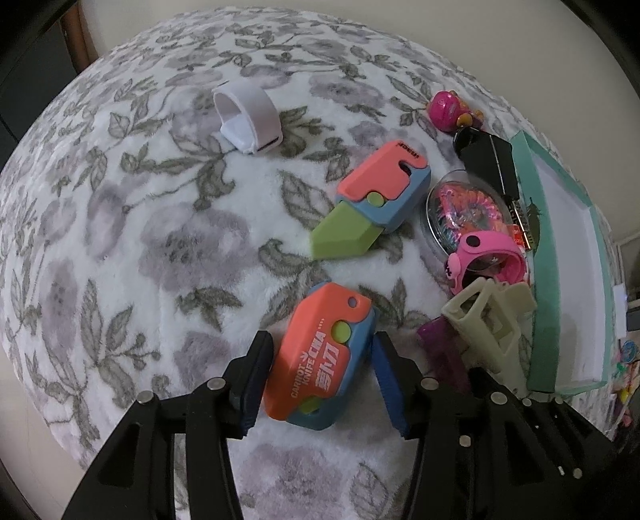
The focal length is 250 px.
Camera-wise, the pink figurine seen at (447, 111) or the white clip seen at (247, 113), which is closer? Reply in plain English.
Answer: That would be the white clip.
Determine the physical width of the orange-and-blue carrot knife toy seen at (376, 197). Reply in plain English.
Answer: That'd be about 40 millimeters.
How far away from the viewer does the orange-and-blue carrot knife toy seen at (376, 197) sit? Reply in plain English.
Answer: 131 millimeters, roughly.
